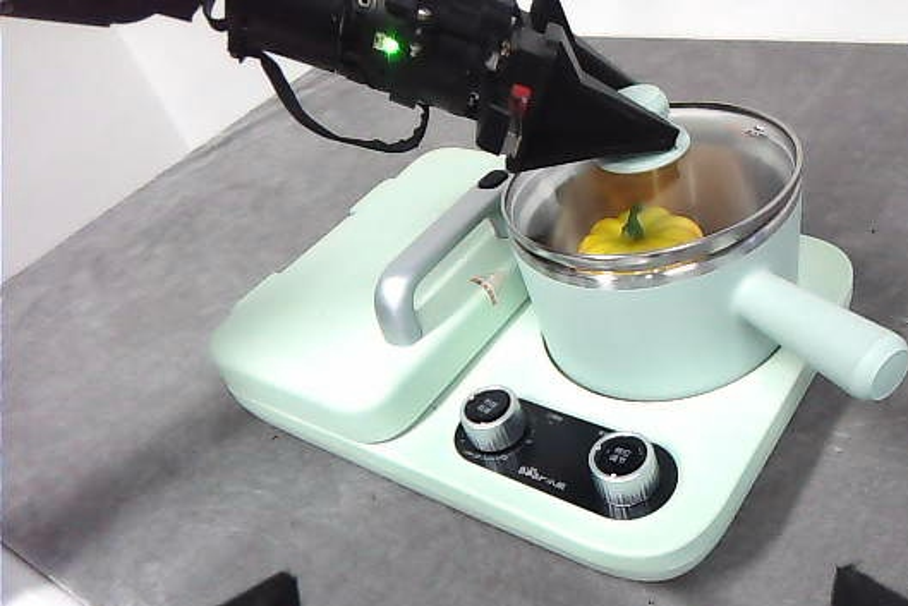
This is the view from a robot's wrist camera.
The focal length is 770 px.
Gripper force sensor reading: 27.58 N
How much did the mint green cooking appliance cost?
Can't tell from the photo.
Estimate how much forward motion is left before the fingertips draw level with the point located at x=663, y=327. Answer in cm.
26.7 cm.
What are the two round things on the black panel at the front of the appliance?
They are control knobs.
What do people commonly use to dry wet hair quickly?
A hair dryer.
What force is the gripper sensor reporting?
The gripper sensor is reporting 27.58 N.
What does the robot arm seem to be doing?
It seems to be putting the glass lid on the pot or taking it off.
